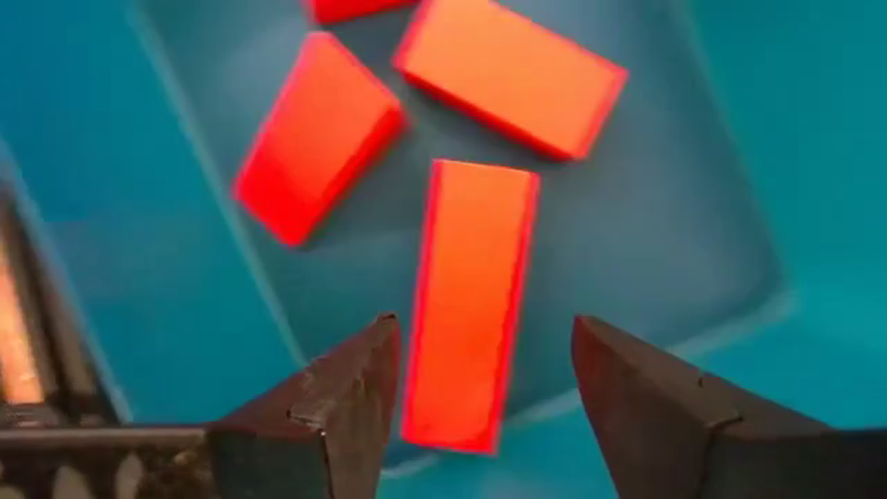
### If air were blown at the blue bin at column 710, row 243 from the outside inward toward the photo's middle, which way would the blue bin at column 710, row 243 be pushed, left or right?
Left.

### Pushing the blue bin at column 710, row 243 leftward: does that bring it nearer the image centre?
Yes.

